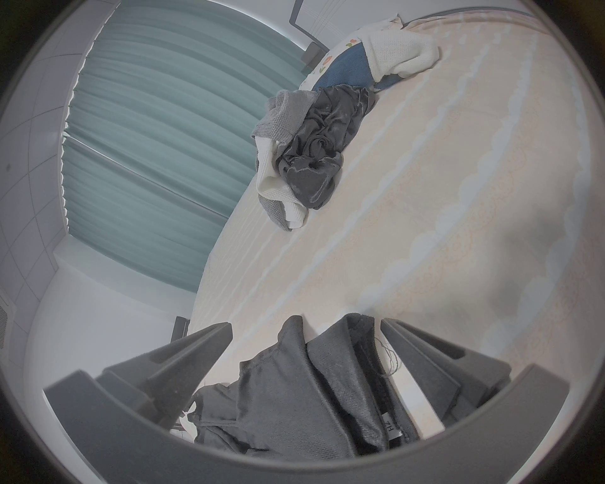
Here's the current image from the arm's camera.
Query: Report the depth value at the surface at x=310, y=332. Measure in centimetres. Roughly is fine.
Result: Approximately 16 cm.
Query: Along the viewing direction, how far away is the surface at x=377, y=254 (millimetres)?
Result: Maybe 133 mm.
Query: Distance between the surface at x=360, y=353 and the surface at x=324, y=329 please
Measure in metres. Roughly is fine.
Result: My estimate is 0.05 m.
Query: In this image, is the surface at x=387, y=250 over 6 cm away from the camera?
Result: yes
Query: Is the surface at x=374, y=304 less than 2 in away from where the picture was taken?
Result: no
